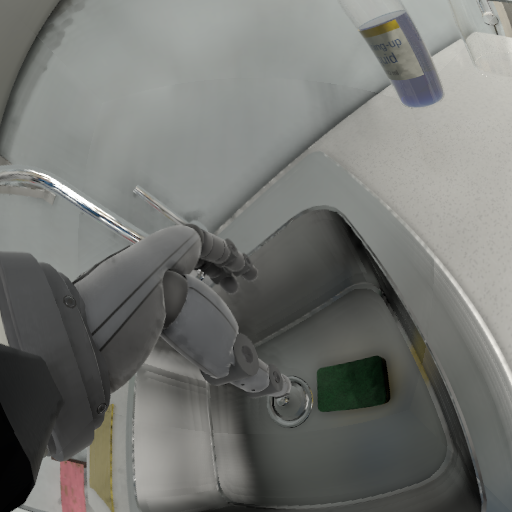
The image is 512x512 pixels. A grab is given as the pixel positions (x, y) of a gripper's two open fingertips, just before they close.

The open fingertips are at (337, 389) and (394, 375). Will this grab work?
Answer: No

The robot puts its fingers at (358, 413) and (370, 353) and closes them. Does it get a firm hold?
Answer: Yes

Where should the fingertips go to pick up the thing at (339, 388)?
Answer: [[352, 356], [357, 415]]

